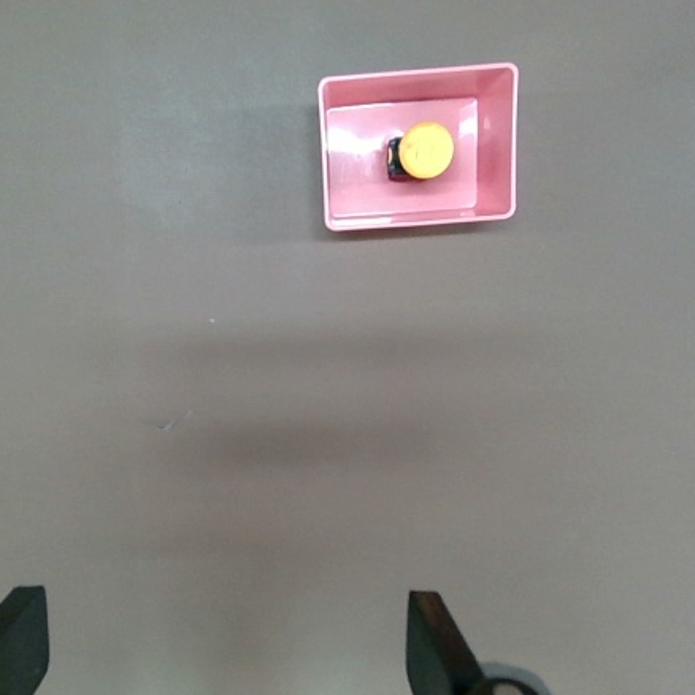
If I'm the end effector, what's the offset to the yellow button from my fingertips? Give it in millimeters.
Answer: 123 to the right, 199 up and 299 forward
